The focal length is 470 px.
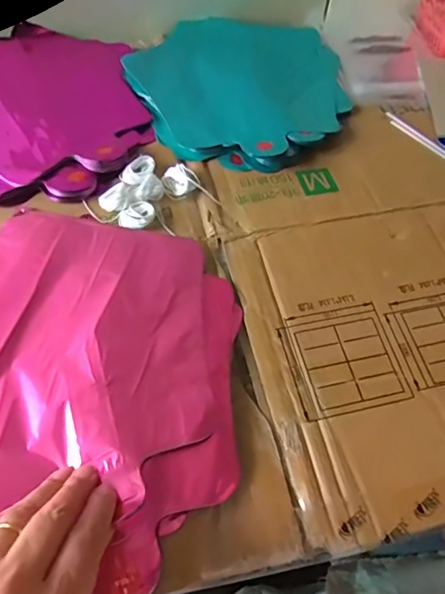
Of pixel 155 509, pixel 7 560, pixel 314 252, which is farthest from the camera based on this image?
pixel 314 252

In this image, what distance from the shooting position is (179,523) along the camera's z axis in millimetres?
289

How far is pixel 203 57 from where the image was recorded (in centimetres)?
53.8

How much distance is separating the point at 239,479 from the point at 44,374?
0.489 feet

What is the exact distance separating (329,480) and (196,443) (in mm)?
91

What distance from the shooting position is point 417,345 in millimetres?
365

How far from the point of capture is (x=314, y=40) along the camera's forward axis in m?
0.571

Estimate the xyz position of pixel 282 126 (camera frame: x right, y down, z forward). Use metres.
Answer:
(0.059, -0.169, 0.470)

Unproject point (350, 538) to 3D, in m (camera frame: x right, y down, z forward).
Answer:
(0.080, 0.150, 0.296)

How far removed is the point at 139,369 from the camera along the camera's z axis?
327mm

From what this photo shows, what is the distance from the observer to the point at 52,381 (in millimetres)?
323

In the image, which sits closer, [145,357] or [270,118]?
[145,357]

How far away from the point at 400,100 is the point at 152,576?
1.705ft

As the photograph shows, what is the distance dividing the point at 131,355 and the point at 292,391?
4.62 inches

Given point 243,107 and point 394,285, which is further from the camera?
point 243,107

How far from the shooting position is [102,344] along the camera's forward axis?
1.101 ft

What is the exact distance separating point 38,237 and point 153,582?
0.870 ft

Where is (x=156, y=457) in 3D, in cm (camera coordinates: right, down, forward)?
(-4.1, 10.0, 29.6)

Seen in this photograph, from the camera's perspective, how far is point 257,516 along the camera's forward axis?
0.975 ft

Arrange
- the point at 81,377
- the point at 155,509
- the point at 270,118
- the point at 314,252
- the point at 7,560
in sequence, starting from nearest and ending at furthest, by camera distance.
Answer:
the point at 7,560 < the point at 155,509 < the point at 81,377 < the point at 314,252 < the point at 270,118

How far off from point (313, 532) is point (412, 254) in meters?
0.238

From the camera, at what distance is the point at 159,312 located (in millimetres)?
355
